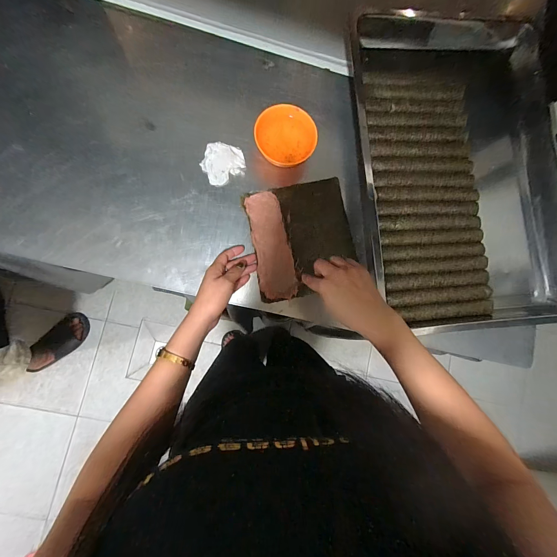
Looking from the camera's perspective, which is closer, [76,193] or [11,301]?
[76,193]

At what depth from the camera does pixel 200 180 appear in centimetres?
49.8

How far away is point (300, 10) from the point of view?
62.2 cm

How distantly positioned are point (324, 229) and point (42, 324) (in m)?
1.291

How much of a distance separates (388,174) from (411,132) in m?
0.100

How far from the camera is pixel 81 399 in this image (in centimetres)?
121.3

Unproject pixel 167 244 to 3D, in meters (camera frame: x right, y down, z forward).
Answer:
(-0.189, -0.058, 0.481)

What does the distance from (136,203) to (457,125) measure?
612 millimetres

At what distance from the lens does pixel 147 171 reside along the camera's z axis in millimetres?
483

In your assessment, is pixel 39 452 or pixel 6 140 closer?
pixel 6 140

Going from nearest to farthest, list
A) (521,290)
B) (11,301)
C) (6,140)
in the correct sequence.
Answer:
(6,140), (521,290), (11,301)

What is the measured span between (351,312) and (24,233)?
0.522 metres

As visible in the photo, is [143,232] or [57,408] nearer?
[143,232]

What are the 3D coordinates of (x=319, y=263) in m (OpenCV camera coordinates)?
(0.060, -0.021, 0.411)

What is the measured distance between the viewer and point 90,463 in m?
0.291

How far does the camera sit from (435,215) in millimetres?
515

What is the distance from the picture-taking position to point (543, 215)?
549 mm

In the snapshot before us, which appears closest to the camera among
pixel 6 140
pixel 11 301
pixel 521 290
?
pixel 6 140

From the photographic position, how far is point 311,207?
0.515 m

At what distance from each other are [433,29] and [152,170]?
67.7cm

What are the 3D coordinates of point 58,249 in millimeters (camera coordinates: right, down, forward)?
(-354, -46, 455)

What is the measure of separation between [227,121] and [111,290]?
98.7cm

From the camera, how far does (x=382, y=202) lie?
0.506 metres
